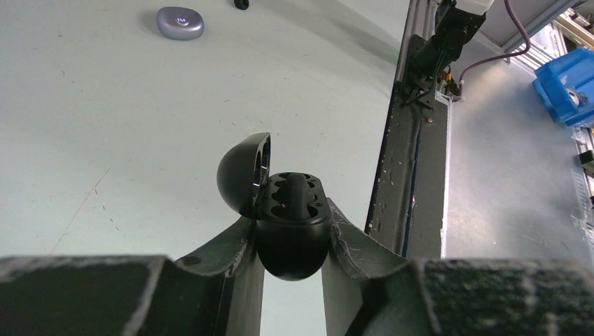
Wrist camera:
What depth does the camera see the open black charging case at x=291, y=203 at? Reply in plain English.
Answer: About 10.2 cm.
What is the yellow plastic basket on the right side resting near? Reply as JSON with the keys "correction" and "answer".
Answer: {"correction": "The basket is blue, not yellow.", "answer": "It is near a grey surface at the right edge of the view."}
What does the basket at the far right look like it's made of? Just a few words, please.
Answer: Plastic, by the look of it
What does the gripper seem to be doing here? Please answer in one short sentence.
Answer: It seems to be holding or grasping a glossy black object with an open lid above a white table.
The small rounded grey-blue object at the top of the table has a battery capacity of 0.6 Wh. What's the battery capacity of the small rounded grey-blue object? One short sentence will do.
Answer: Its battery capacity is 0.6 Wh.
